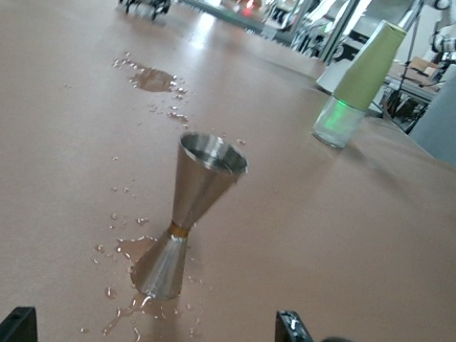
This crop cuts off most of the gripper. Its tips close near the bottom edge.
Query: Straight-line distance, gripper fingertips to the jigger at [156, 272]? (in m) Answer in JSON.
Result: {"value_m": 0.151}
